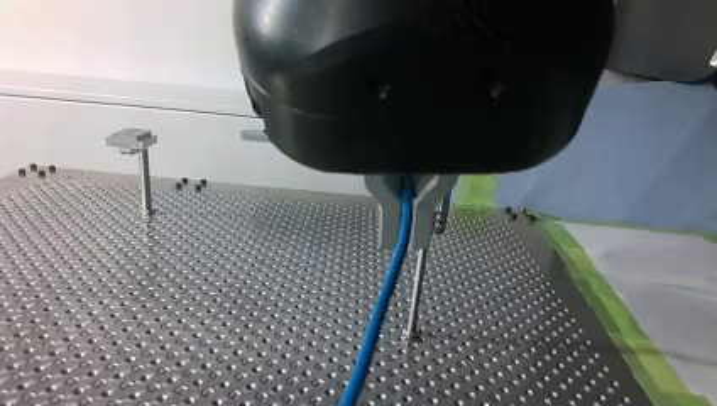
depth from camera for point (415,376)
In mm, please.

I'd estimate 428 mm.

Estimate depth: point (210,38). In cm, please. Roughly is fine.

Its depth is about 143 cm.

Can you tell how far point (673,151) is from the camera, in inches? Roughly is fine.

The camera is 42 in from point (673,151).

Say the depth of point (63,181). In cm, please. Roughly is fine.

Depth: 78 cm.

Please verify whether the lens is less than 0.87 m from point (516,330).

yes

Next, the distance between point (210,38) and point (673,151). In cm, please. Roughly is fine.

Roughly 118 cm in a straight line.

